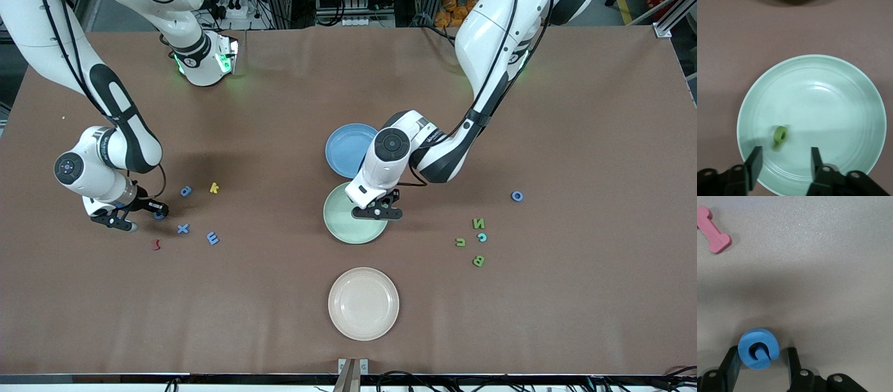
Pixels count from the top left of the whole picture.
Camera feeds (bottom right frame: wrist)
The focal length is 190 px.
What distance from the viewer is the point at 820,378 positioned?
0.399 feet

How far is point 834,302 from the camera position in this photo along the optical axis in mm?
149

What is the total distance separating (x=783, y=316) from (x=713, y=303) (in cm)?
5.5

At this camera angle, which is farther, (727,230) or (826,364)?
(826,364)

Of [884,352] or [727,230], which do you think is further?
[884,352]

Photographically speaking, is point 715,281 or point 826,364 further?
point 826,364

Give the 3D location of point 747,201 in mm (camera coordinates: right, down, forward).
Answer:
(-34, -66, 129)

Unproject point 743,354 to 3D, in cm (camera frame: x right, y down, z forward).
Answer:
(-3.9, 4.6, 13.8)

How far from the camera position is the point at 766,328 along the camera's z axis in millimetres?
148

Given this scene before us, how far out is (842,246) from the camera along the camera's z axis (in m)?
0.14

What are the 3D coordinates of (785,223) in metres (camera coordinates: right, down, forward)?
(-0.007, -0.051, 0.135)

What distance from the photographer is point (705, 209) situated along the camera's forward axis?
12.1 cm

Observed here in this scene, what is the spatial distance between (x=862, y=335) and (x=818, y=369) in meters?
0.04

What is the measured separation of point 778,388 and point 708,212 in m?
0.15

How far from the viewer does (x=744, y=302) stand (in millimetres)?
143

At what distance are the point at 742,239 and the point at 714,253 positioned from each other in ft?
0.08

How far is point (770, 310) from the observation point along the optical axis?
0.15m

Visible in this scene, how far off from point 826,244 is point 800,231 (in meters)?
0.02

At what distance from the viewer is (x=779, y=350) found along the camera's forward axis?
153 mm

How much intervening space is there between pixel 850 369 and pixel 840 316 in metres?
0.05

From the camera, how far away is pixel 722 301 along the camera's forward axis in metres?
0.14
